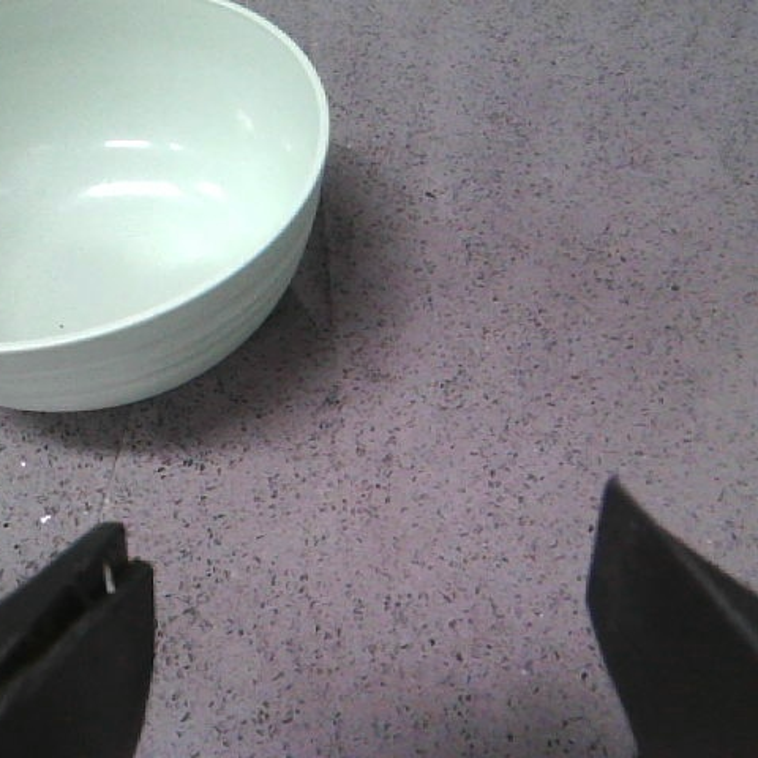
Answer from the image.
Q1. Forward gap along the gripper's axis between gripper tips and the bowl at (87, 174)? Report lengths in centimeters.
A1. Approx. 27.9 cm.

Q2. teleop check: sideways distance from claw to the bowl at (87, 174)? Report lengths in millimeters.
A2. Maybe 130 mm left.

